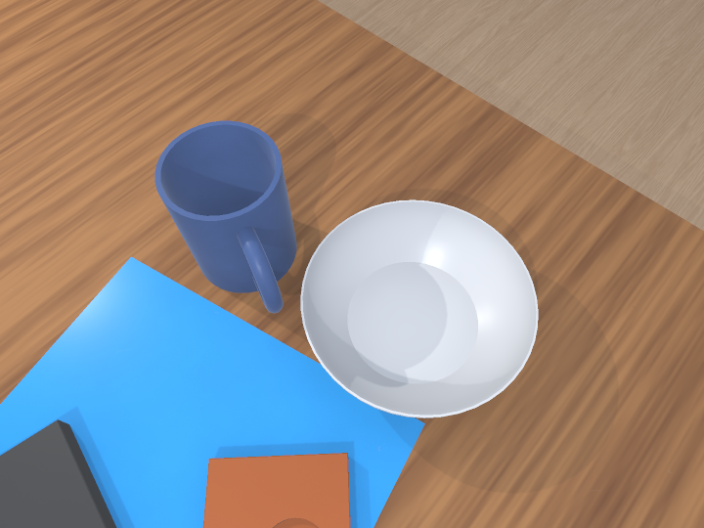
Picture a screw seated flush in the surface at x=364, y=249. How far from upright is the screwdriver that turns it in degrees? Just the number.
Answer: 44
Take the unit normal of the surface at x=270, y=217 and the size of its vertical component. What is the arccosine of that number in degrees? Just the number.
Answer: 90
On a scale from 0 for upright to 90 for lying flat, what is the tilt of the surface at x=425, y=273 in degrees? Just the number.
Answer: 90
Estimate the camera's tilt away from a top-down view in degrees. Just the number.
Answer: 28
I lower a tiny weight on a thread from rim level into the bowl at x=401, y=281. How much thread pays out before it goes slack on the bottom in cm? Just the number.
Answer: 3.3
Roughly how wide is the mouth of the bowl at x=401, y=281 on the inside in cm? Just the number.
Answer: 12.9
